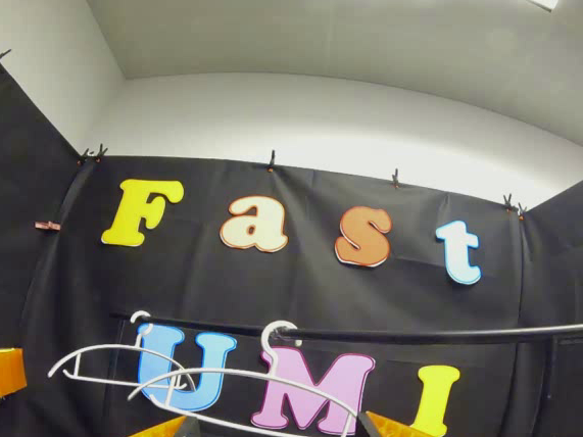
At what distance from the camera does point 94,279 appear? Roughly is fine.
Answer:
approx. 39 in
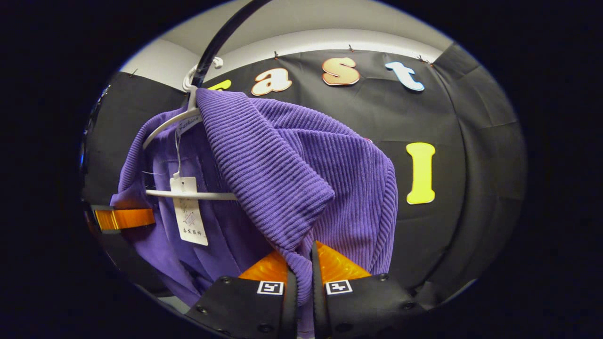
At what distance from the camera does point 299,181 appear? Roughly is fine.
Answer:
approx. 3 in
